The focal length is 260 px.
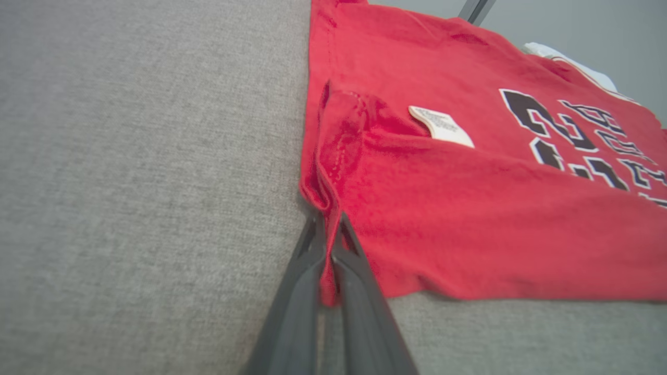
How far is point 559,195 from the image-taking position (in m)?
0.129

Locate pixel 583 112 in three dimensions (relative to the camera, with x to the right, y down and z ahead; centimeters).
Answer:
(22.1, -7.5, 21.4)

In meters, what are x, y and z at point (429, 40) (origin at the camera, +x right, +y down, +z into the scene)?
(0.075, -0.123, 0.196)

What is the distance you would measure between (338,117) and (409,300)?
77 mm

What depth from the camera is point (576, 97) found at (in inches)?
9.04

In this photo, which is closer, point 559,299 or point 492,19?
point 559,299

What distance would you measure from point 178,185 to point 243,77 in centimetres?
7.2

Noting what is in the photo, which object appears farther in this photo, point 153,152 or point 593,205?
point 593,205

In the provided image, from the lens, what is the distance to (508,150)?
5.73 inches

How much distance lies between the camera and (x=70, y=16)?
133 millimetres

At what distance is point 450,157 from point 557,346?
0.305 feet

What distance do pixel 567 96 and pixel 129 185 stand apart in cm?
33.2

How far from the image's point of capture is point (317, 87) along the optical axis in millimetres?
137

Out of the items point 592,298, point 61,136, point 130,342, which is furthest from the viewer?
point 592,298

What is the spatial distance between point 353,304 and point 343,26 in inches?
7.70

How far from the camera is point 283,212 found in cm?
9.9

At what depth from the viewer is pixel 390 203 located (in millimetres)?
108

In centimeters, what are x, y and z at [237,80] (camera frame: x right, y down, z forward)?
(-5.1, -6.2, 13.2)

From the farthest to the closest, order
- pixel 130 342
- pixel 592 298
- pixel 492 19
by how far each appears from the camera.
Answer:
pixel 492 19
pixel 592 298
pixel 130 342

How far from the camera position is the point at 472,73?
187 mm

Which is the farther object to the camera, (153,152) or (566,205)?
(566,205)

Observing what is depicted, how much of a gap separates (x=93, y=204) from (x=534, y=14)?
86.3 centimetres

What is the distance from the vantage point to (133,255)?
0.258ft
